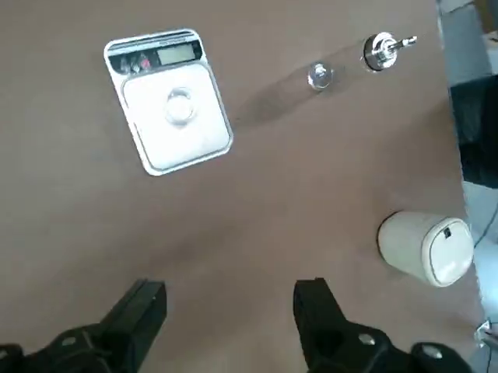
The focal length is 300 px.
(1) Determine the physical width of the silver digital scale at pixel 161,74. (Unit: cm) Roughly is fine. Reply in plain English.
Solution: roughly 15 centimetres
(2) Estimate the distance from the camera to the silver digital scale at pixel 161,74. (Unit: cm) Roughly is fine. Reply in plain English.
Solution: About 45 centimetres from the camera.
